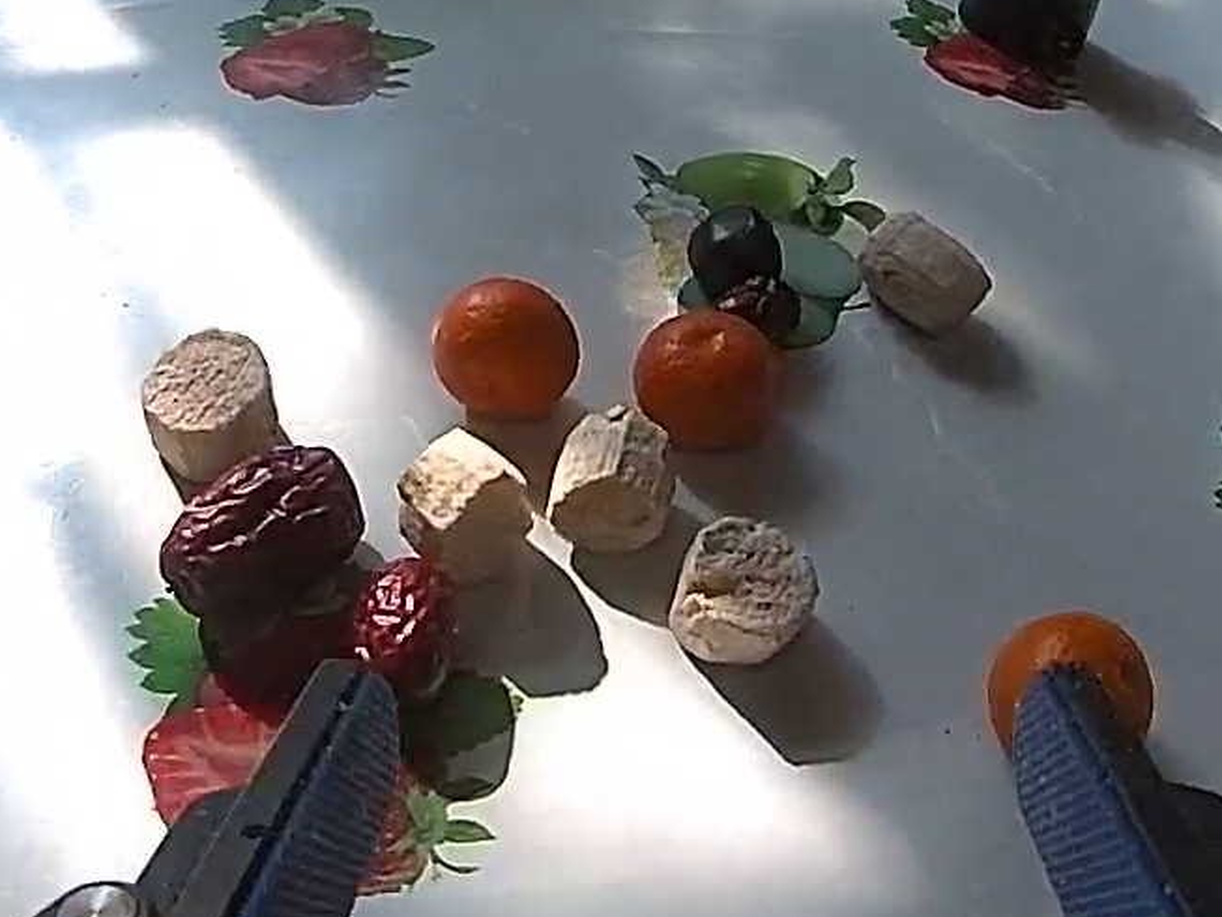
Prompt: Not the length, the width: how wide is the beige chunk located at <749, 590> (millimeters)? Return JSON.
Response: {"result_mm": 27}

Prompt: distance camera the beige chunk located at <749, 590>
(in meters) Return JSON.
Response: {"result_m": 0.222}

